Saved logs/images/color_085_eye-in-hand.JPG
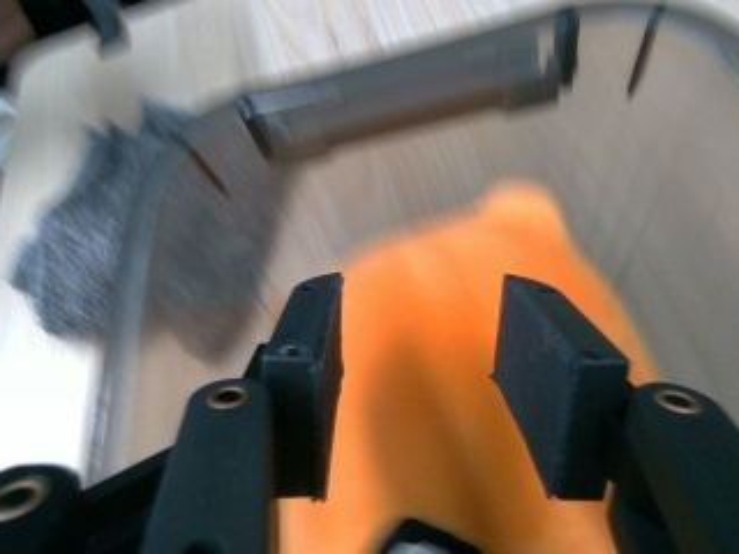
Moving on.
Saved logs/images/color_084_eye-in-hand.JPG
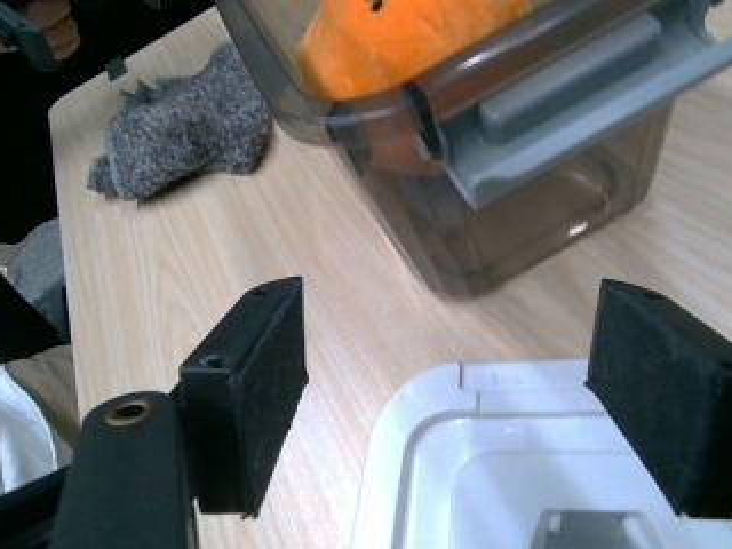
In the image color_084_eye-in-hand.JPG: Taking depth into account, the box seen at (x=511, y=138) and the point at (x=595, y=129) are 25mm apart.
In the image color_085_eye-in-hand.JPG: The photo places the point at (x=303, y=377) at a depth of 72mm.
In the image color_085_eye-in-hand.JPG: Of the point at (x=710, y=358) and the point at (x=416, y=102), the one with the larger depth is the point at (x=710, y=358).
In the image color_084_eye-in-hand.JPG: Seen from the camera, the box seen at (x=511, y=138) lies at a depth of 144mm.
